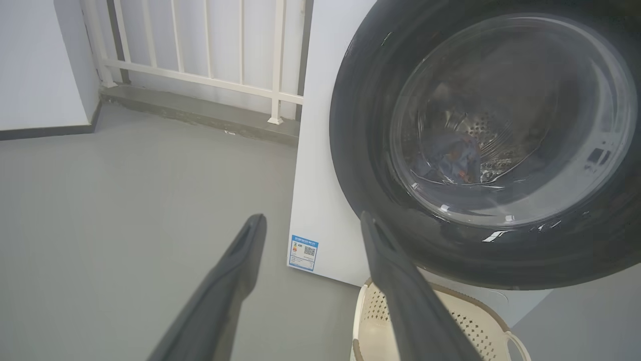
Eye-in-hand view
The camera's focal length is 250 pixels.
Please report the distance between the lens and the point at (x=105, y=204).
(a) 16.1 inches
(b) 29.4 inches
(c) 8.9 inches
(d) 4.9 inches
b
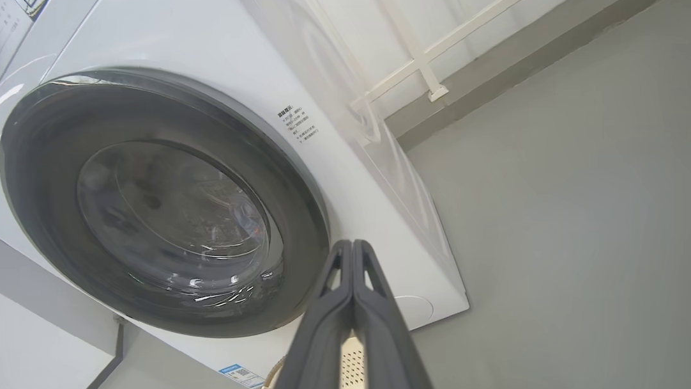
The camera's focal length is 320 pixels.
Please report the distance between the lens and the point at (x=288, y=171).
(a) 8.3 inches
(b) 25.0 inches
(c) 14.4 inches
c
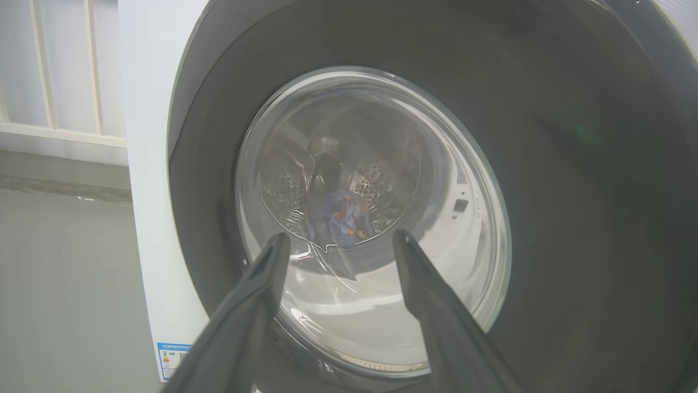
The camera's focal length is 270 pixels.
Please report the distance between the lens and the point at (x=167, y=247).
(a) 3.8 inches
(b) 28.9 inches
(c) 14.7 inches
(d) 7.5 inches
c
